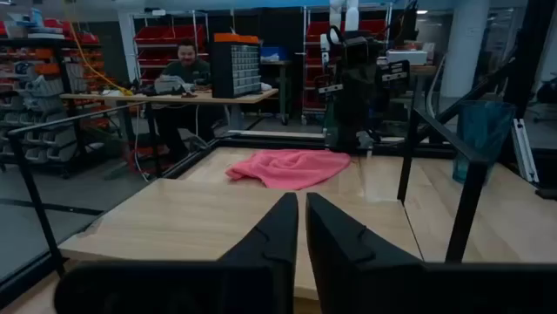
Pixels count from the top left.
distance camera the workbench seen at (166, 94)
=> 2.55m
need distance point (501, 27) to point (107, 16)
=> 6.32m
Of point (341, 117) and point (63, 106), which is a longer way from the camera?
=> Point (63, 106)
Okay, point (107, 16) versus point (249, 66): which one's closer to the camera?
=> Point (249, 66)
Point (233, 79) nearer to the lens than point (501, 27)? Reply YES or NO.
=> YES
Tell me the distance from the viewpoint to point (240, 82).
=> 2.28m
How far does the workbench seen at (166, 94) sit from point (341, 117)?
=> 2.23m
